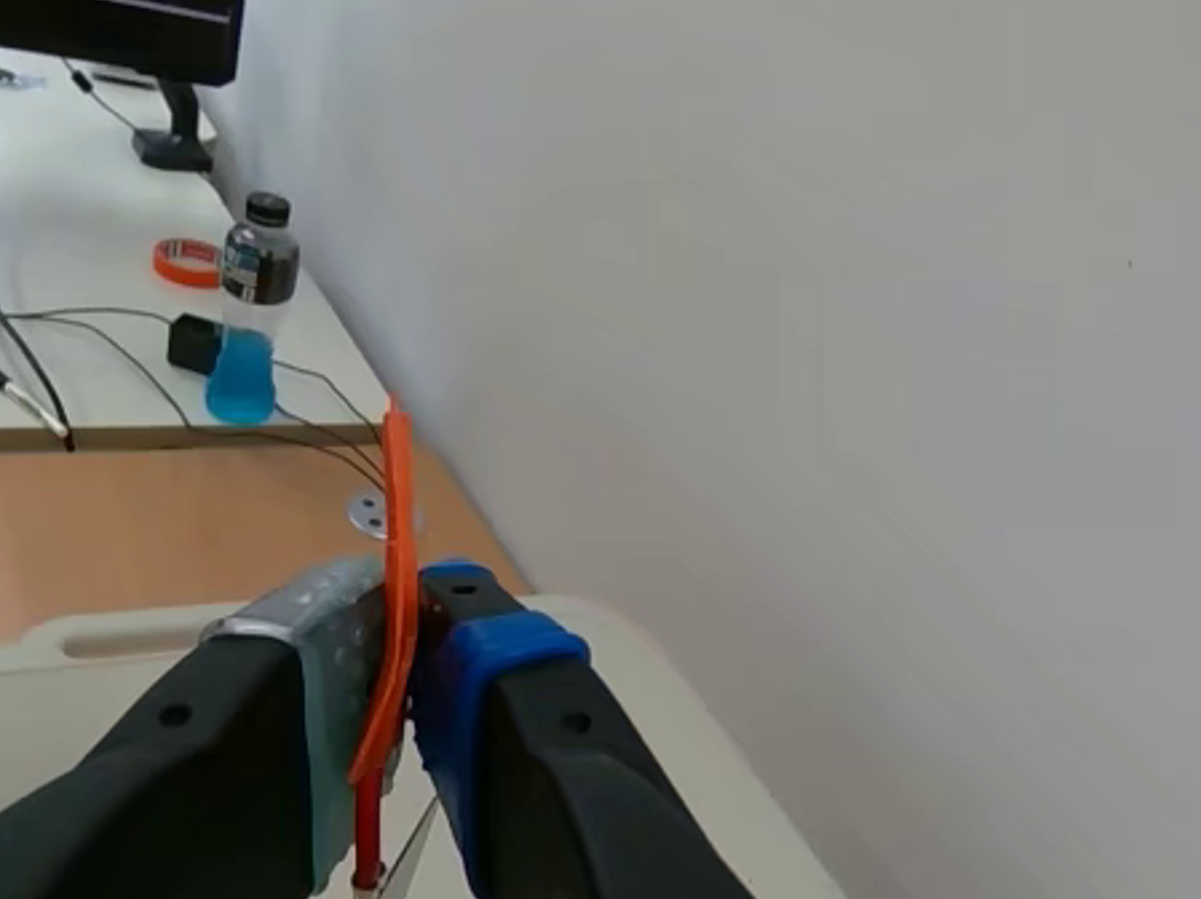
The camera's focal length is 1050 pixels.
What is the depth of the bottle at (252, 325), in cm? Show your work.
True size ≈ 22.4 cm
Endpoints: (243, 425), (266, 193)
Apparent size = √((266 − 243)² + (425 − 193)²) = 233 px
Distance from the camera = focal length × true size / apparent size = 1050 × 22.4 / 233 = 100.9 cm
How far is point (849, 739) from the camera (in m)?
0.68
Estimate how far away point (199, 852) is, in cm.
8.5
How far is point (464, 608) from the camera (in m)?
0.12
